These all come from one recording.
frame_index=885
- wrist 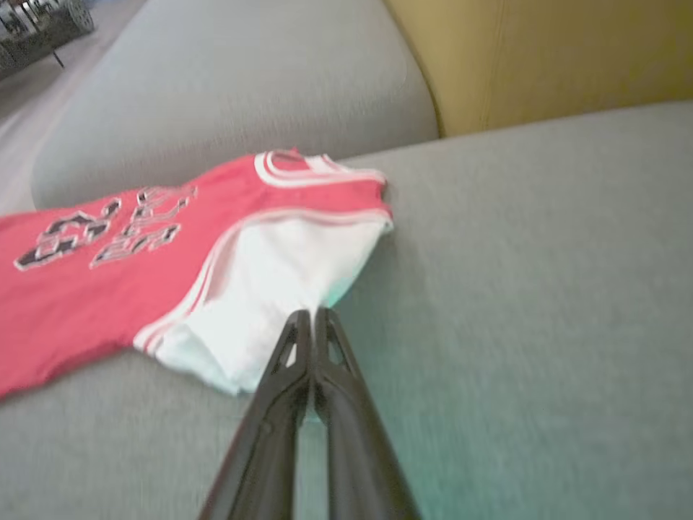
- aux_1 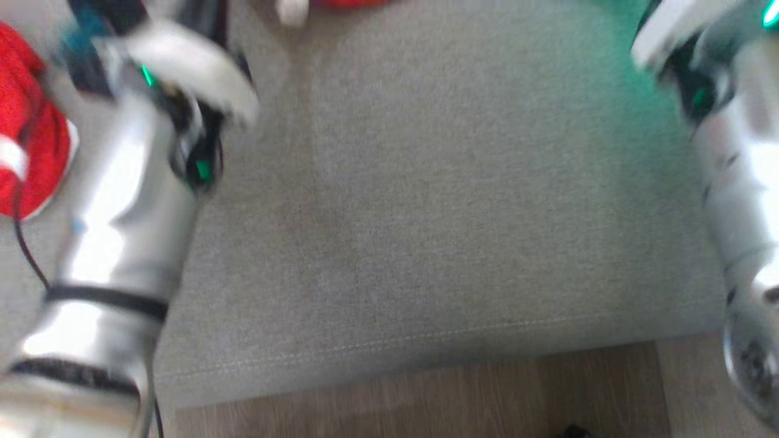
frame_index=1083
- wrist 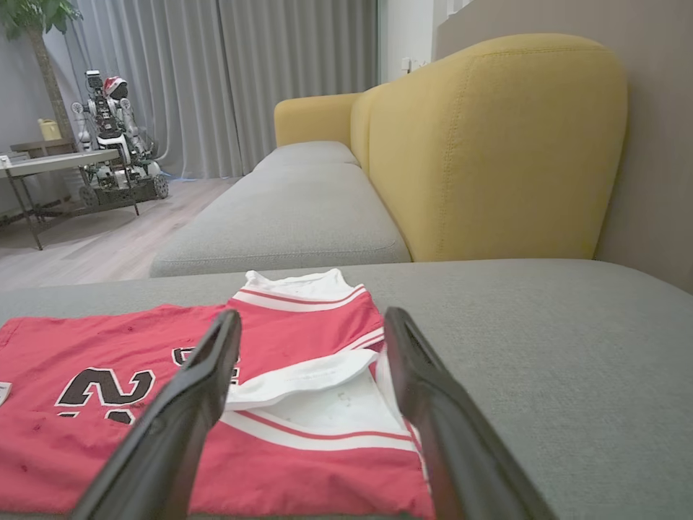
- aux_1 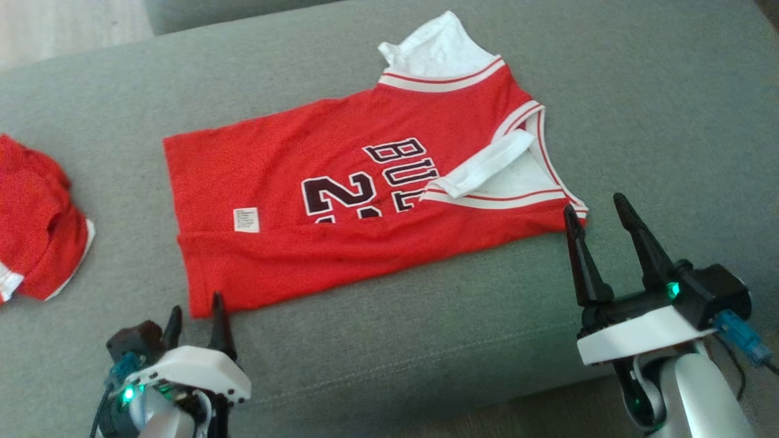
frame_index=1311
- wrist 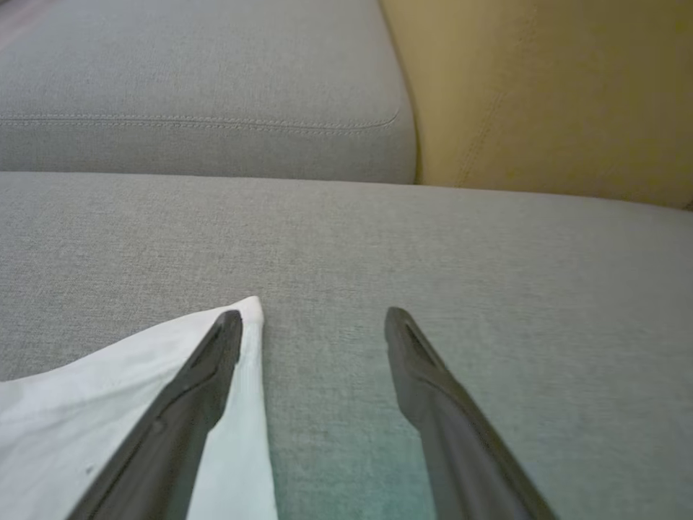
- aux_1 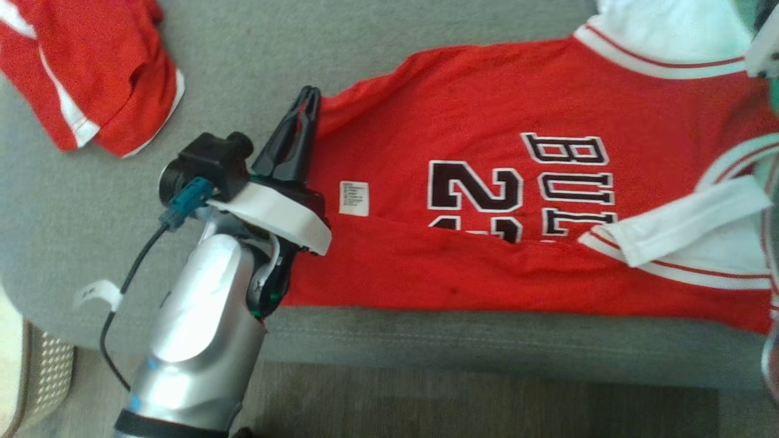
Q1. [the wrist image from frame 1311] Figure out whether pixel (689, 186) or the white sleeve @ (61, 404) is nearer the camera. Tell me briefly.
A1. It's the white sleeve @ (61, 404).

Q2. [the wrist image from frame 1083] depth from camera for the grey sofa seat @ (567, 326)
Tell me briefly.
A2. Roughly 0.372m from the viewpoint.

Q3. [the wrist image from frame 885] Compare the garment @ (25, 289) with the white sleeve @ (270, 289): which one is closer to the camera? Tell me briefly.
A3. That's the white sleeve.

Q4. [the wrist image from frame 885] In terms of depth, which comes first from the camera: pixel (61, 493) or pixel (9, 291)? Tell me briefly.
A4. The closer one is pixel (61, 493).

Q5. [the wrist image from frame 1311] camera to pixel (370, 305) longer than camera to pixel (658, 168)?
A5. no

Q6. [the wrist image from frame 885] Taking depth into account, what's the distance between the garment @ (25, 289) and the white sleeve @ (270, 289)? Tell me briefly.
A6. I'd say 0.191m.

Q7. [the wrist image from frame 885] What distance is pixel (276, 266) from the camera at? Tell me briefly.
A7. I'd estimate 0.160m.

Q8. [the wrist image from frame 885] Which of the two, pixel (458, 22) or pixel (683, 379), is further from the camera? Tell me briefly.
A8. Pixel (458, 22) lies farther out.

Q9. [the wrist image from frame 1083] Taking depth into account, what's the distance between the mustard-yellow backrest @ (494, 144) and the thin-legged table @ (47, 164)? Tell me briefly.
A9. That's roughly 2.161m.

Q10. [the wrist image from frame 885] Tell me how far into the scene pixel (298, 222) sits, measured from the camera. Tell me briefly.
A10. The depth is 0.179m.

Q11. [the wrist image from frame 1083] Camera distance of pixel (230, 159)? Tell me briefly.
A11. Roughly 3.465m from the viewpoint.

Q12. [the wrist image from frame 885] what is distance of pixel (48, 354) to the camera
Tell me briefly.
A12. Estimated at 0.184m.

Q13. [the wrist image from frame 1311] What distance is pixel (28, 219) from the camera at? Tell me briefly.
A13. Estimated at 0.221m.

